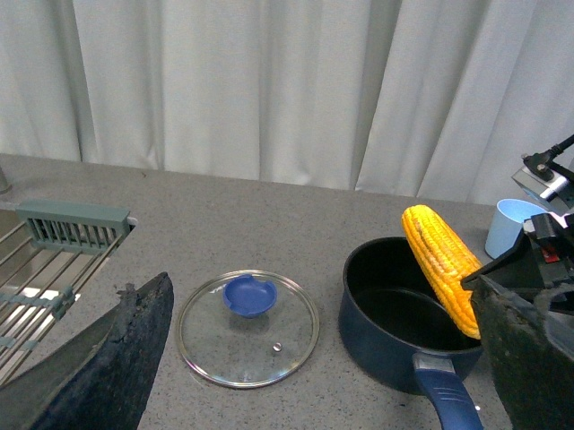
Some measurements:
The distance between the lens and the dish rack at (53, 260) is 61.6 centimeters.
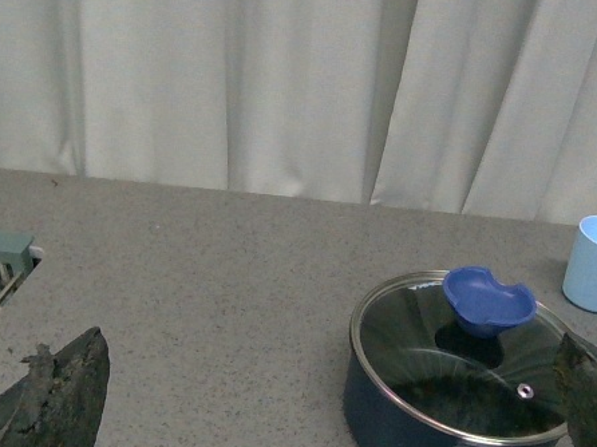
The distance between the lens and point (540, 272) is 63.5 centimeters.
